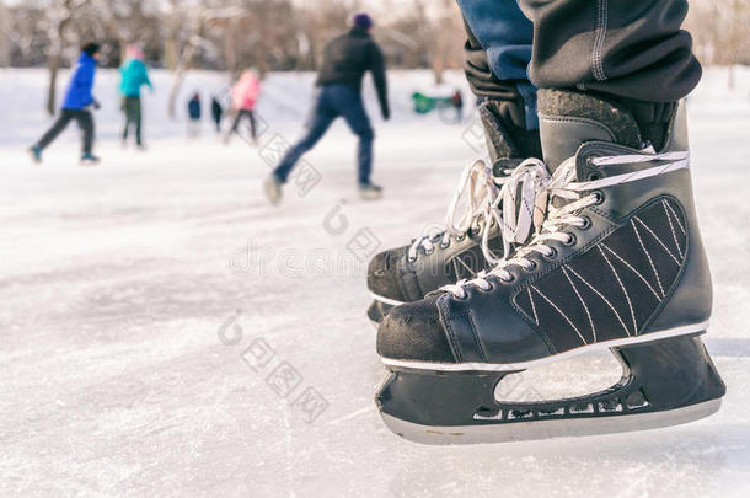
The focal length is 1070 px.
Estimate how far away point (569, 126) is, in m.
0.93
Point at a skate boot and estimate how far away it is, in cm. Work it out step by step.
Location: (571, 294)
Endpoints: (445, 442), (689, 156)
Span in the image = sqrt((689 - 445)^2 + (442 - 156)^2) = 376 px
Actual span: about 31.7 cm
Depth = focal length * actual span / span in the image = 1070 * 31.7 / 376 = 90.2 cm
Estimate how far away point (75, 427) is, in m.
0.97
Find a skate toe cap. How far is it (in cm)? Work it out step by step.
Location: (414, 333)
Endpoints: (378, 328), (446, 339)
Span in the image = sqrt((446 - 378)^2 + (339 - 328)^2) = 69 px
Actual span: about 5.8 cm
Depth = focal length * actual span / span in the image = 1070 * 5.8 / 69 = 89.9 cm
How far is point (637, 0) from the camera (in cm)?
88.6
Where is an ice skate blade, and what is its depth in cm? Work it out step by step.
Location: (547, 426)
Endpoints: (395, 433), (719, 406)
Span in the image = sqrt((719 - 395)^2 + (433 - 406)^2) = 325 px
Actual span: about 27.0 cm
Depth = focal length * actual span / span in the image = 1070 * 27.0 / 325 = 88.9 cm
